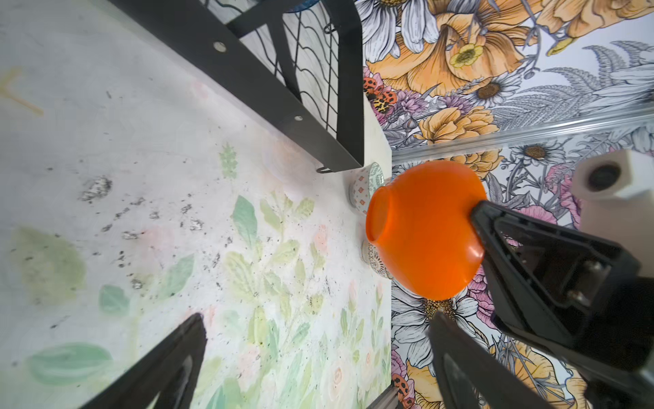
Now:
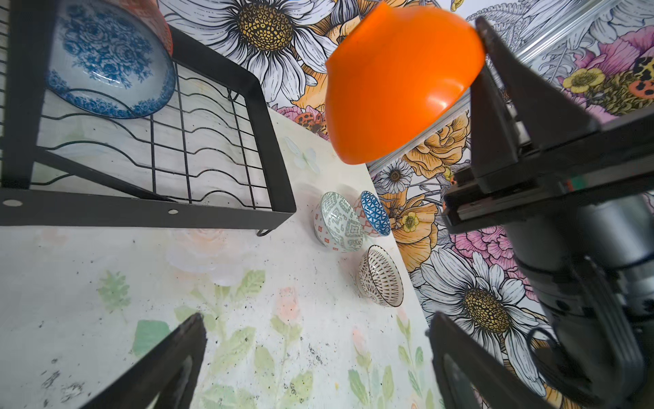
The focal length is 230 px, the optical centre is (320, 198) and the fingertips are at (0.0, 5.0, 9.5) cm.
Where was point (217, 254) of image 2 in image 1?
[291, 171]
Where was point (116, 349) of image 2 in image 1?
[223, 209]
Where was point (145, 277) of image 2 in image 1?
[248, 162]
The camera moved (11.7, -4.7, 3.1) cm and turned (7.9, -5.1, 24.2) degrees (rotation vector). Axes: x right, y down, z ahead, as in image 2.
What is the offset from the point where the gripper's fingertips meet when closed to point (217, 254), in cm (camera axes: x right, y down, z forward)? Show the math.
Same point in image 1: (291, 171)
Lens distortion: small
Corrected for the turn = (291, 171) rotated by (-7.9, 5.1, -24.2) degrees = (309, 212)
Disparity in x = 309 - 217 = 92 px
Pixels from centre = 309 - 320 = -11 px
Depth = (focal length * move right - pixels from centre * move ahead) / disparity = (230 * 11.7 - (-11) * 3.1) / 92 = (2691 - (-34.1)) / 92 = 2725.1 / 92 = 29.6 cm
Right of the camera ≈ -13.2 cm
Down from the camera ≈ 6.8 cm
Offset = (right, down, depth) - fingertips = (-13.2, 6.8, 29.6) - (0.0, 5.0, 9.5) = (-13.2, 1.8, 20.1) cm
Is that point where the fingertips would close? no
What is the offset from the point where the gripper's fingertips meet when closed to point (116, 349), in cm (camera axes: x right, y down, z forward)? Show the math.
Same point in image 1: (223, 209)
Lens distortion: small
Corrected for the turn = (223, 209) rotated by (-7.9, 5.1, -24.2) degrees = (263, 274)
Disparity in x = 263 - 116 = 147 px
Pixels from centre = 263 - 320 = -57 px
Depth = (focal length * move right - pixels from centre * move ahead) / disparity = (230 * 11.7 - (-57) * 3.1) / 147 = (2691 - (-176.7)) / 147 = 2867.7 / 147 = 19.5 cm
Right of the camera ≈ -17.3 cm
Down from the camera ≈ 12.1 cm
Offset = (right, down, depth) - fingertips = (-17.3, 12.1, 19.5) - (0.0, 5.0, 9.5) = (-17.3, 7.1, 10.0) cm
Is that point where the fingertips would close? no
